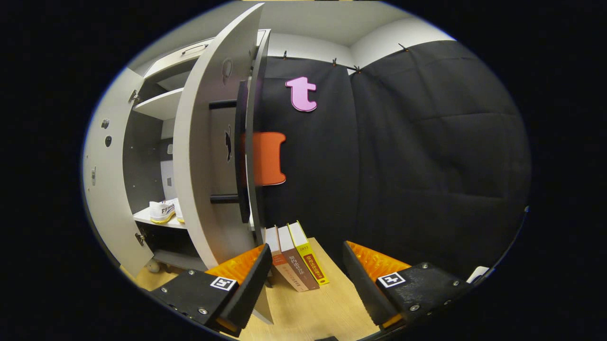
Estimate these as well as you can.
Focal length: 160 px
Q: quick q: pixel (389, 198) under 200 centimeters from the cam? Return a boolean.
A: true
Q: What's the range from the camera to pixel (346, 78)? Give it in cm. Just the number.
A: 100.4
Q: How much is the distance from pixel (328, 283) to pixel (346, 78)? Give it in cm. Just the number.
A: 155.7
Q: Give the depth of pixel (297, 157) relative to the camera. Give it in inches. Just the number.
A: 34.9
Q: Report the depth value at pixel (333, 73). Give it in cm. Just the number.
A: 98.0
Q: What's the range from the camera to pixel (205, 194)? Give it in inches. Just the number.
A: 4.3
